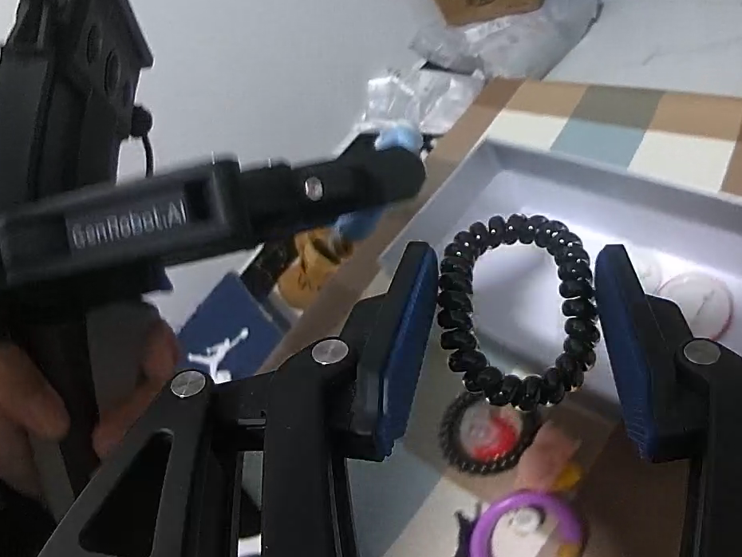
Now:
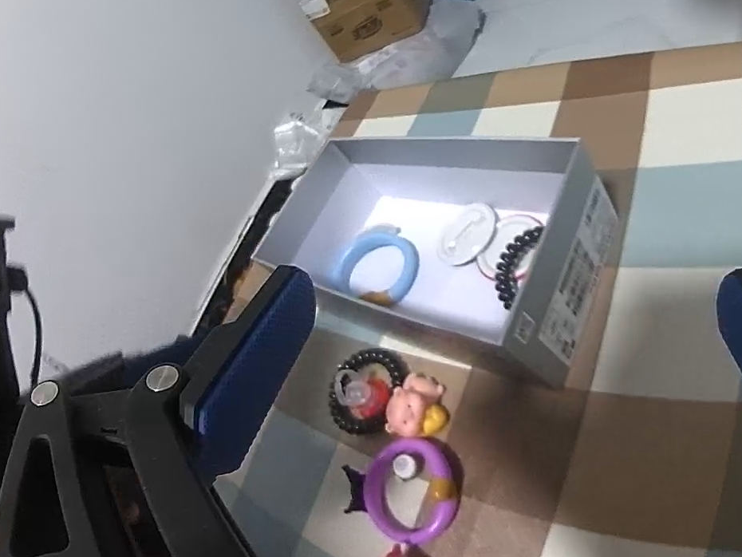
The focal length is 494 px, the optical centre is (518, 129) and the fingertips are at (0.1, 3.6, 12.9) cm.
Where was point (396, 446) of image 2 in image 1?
[521, 498]
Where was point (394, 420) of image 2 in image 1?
[520, 469]
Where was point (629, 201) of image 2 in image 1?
out of view
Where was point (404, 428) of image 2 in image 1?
[531, 479]
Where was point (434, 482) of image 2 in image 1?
[558, 542]
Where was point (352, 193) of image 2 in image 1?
[497, 198]
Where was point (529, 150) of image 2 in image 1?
[730, 211]
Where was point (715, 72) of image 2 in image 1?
out of view
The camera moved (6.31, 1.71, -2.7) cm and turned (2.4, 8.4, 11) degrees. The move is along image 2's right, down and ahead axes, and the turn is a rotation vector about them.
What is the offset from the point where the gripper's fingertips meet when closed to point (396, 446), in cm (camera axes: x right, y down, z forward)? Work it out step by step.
Match in image 1: (521, 498)
Lens distortion: too large to triangulate
Depth: about 18.5 cm
Right of the camera: about -5.5 cm
Down from the camera: about 14.4 cm
From the fingertips = (right, down, depth) - fingertips = (-5.5, 14.4, 18.5) - (0.1, 3.6, 12.9) = (-5.6, 10.8, 5.6) cm
Between the fingers? no
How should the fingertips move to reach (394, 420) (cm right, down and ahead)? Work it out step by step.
Match in image 1: (520, 469)
Lens distortion: too large to triangulate
Depth: about 18.7 cm
Right of the camera: about -5.5 cm
Down from the camera: about 13.0 cm
From the fingertips = (right, down, depth) - fingertips = (-5.5, 13.0, 18.7) - (0.1, 3.6, 12.9) = (-5.6, 9.4, 5.8) cm
Between the fingers? no
